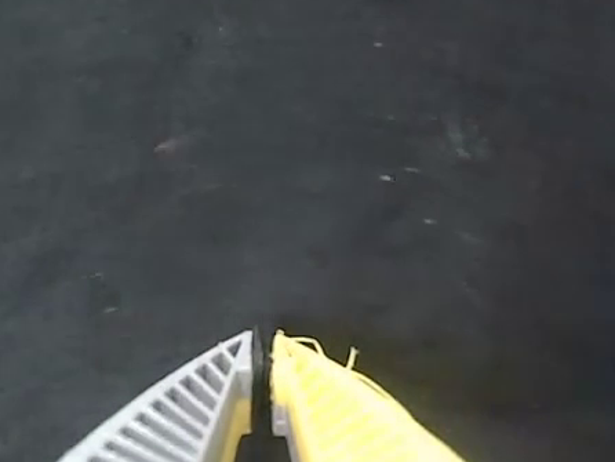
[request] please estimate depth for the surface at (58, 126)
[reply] 5.7 inches
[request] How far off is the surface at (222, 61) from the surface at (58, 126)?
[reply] 1.6 inches
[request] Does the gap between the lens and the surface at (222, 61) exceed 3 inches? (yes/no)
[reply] Yes
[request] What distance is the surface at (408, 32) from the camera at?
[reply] 5.9 inches
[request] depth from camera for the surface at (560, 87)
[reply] 5.9 inches
